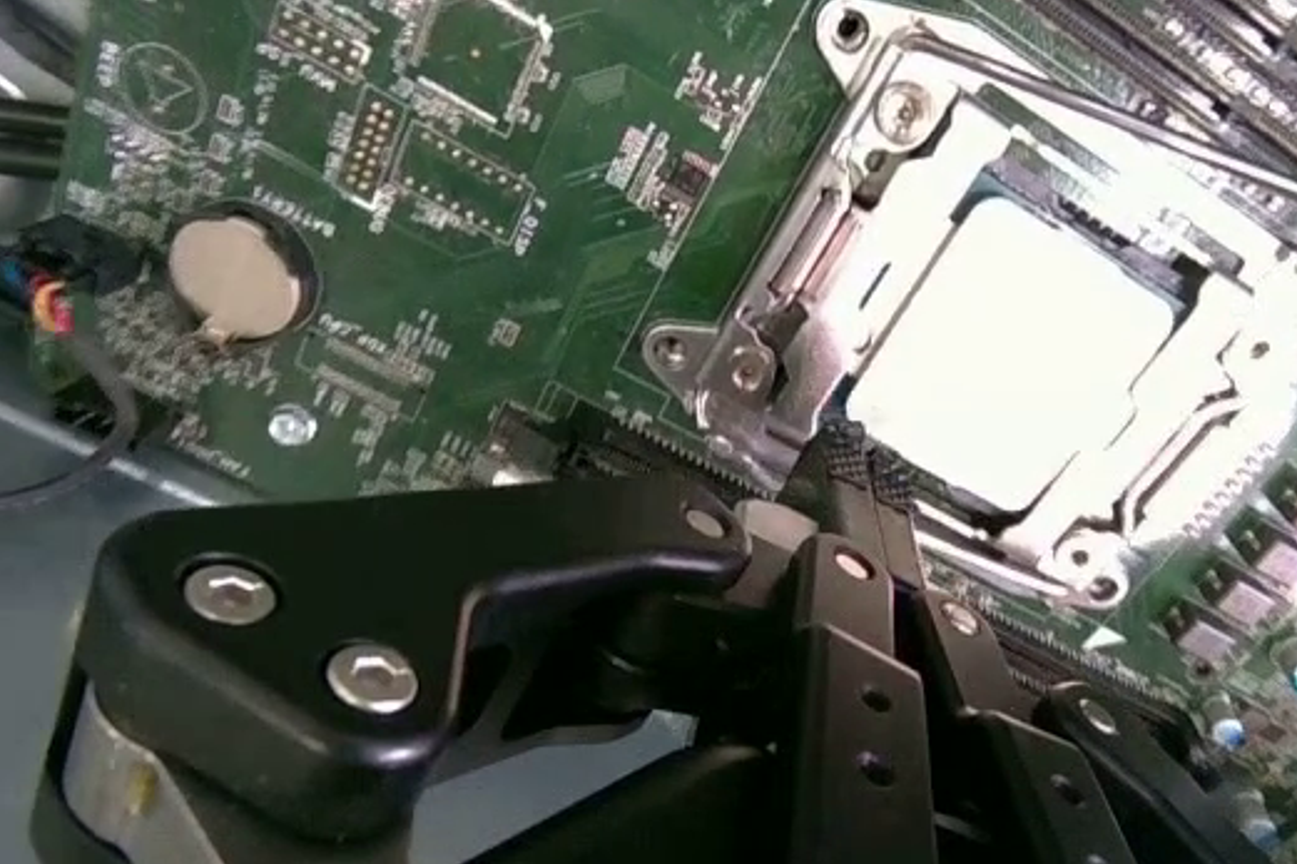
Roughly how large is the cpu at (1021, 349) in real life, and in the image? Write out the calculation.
Physical span ≈ 4.4 cm
Edge pixels: (939, 476), (1091, 245)
Span in pixels = √((1091 - 939)² + (476 - 245)²) = 277 px
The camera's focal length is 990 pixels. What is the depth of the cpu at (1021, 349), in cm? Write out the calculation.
Depth = focal length · physical span / span in pixels = 990 · 4.4 / 277 = 15.7 cm
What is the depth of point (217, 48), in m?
0.144
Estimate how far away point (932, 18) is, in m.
0.138
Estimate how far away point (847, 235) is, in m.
0.150
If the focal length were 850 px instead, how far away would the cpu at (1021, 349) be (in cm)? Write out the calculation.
Depth = focal length · physical span / span in pixels = 850 · 4.4 / 277 = 13.5 cm
